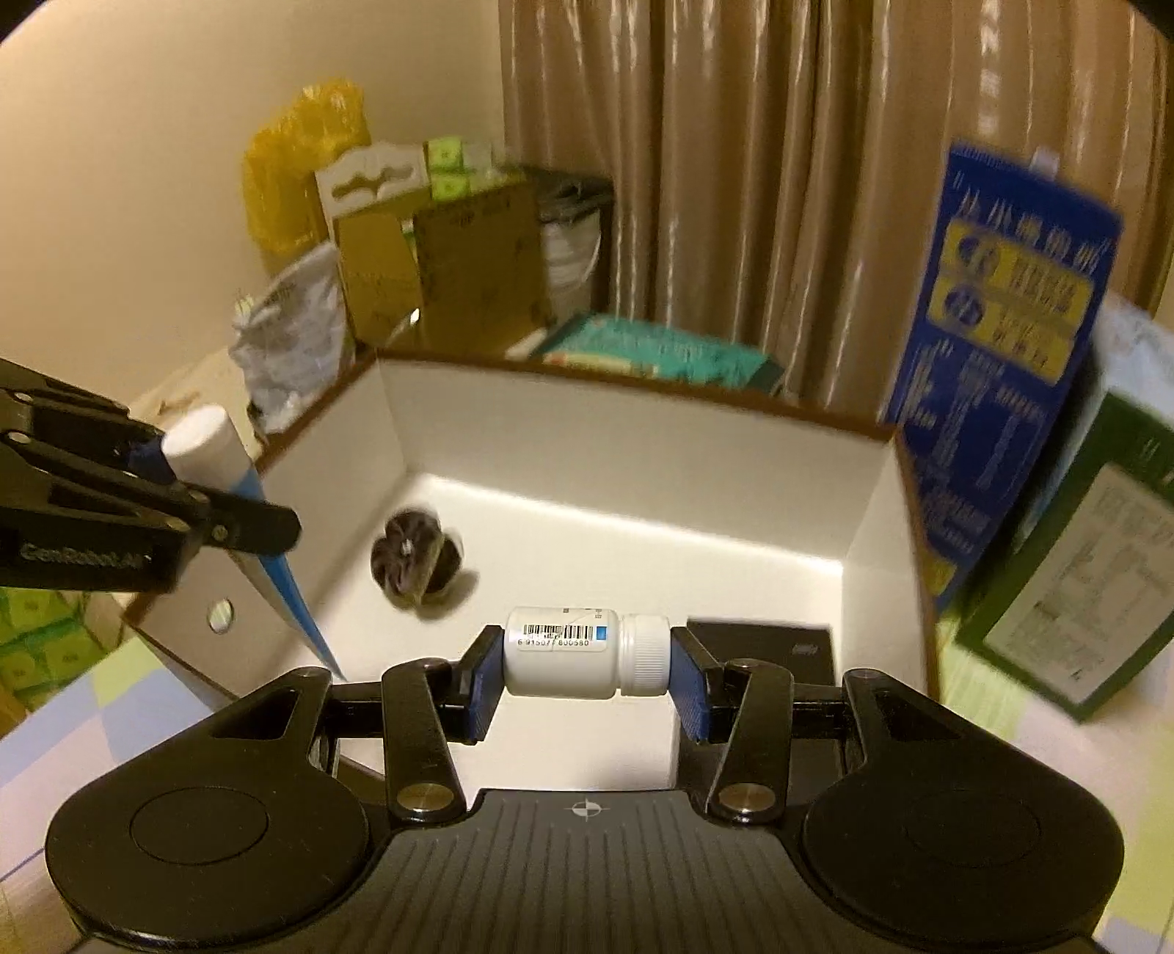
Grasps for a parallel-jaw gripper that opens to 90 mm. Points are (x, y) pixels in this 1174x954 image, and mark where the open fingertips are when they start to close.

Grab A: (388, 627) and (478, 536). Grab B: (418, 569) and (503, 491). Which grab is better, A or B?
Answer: A

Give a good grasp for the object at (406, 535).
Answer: [[380, 619], [451, 520]]

